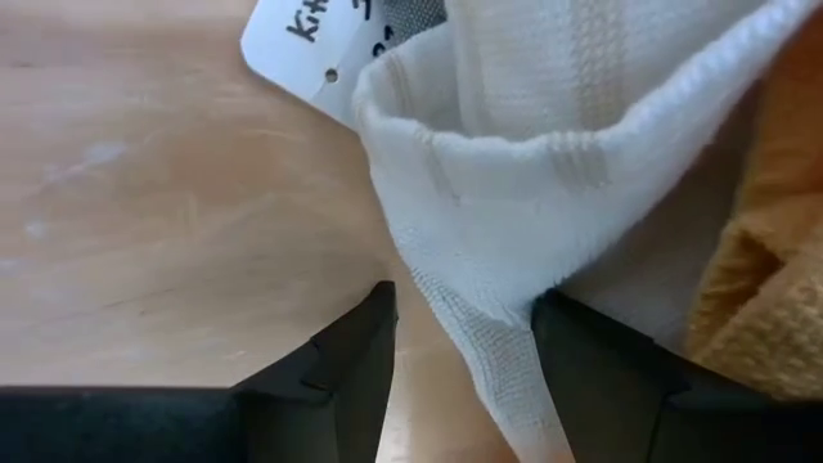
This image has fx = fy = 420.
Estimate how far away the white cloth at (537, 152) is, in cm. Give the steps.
Physical size: about 6.4 cm
Opposite edges: (380, 59), (643, 214)
Size in pixels = sqrt((643 - 380)^2 + (214 - 59)^2) = 305 px
Depth = focal length * physical size / size in pixels = 420 * 6.4 / 305 = 8.8 cm
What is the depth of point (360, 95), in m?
0.089
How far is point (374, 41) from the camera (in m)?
0.098
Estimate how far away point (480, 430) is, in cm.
14.9
